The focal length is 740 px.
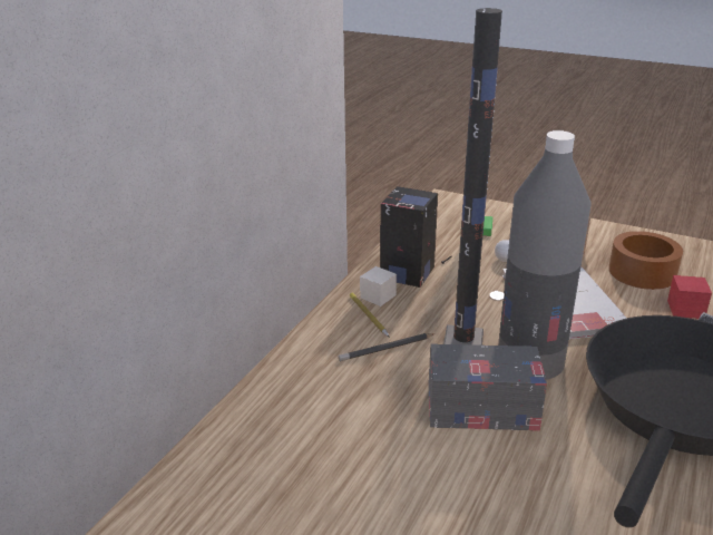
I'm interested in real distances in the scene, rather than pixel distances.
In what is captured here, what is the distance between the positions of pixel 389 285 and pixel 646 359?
368 millimetres

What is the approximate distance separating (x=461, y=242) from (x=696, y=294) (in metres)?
0.375

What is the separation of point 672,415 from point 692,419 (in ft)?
0.072

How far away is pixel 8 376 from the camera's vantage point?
868mm

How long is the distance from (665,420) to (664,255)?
386 millimetres

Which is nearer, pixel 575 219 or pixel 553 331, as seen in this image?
pixel 575 219

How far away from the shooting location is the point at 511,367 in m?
0.853

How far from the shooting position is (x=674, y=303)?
1.066 m

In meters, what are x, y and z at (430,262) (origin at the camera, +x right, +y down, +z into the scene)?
(0.117, -0.008, 1.169)

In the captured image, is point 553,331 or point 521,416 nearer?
point 521,416

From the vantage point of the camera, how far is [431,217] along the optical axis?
1125mm

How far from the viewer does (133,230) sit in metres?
1.007

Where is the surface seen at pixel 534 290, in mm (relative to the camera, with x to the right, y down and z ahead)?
(212, 27, 881)

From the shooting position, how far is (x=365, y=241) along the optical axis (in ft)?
9.152

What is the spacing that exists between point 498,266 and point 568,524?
522 millimetres

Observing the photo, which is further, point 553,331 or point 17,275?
point 553,331

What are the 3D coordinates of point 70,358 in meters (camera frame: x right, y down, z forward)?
(-0.369, 0.117, 0.954)

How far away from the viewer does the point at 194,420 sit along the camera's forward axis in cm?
124.7

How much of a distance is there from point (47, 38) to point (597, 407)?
766 mm

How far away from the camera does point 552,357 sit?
3.046 ft

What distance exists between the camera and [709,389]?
0.920 meters
